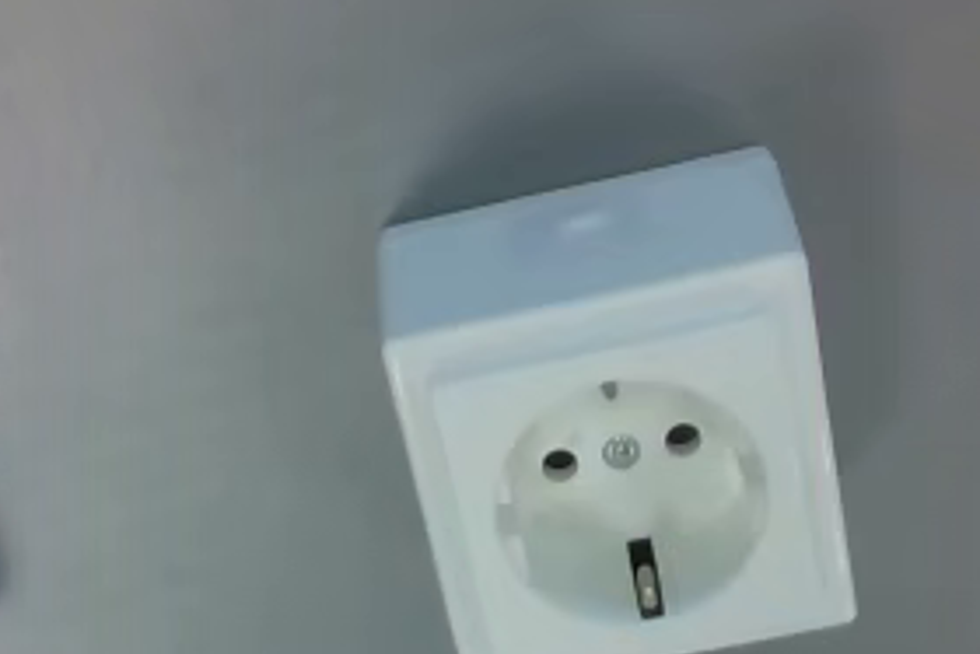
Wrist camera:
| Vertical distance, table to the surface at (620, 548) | 37 mm |
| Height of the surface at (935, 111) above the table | 0 mm |
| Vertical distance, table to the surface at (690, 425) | 34 mm |
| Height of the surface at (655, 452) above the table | 34 mm |
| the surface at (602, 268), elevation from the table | 36 mm |
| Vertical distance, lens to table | 323 mm |
